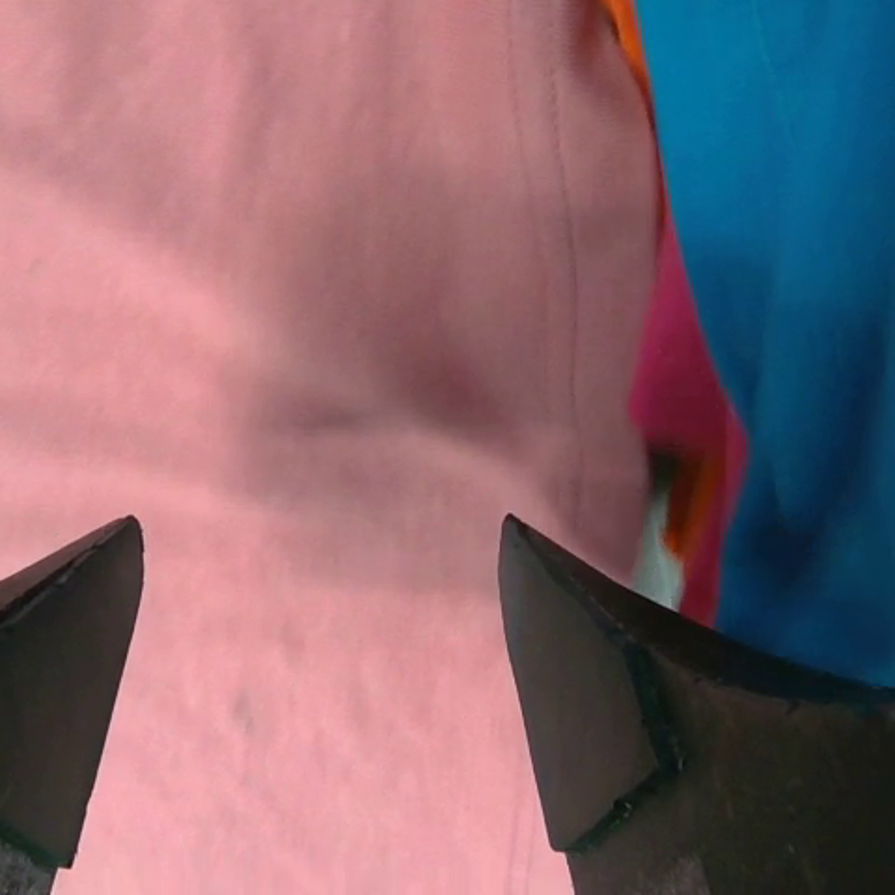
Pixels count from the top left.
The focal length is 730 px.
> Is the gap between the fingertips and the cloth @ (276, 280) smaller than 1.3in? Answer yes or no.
no
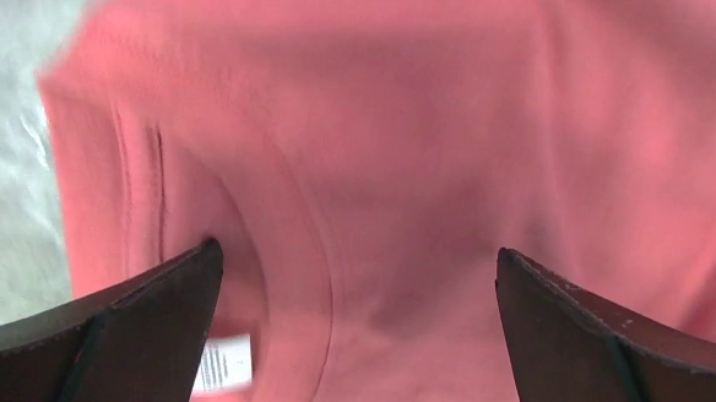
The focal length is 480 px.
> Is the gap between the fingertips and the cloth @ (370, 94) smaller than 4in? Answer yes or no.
yes
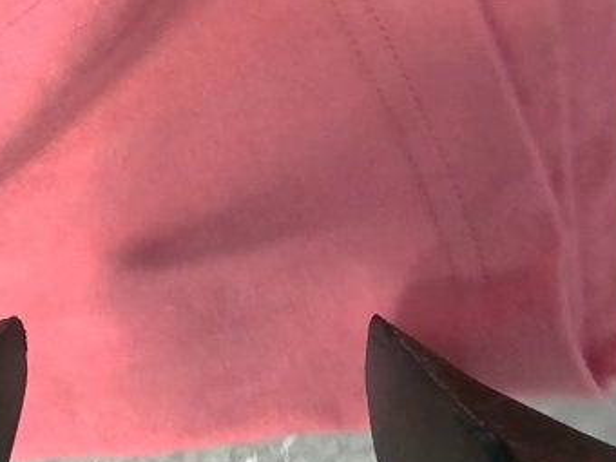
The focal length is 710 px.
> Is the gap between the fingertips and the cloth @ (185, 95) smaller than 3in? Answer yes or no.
yes
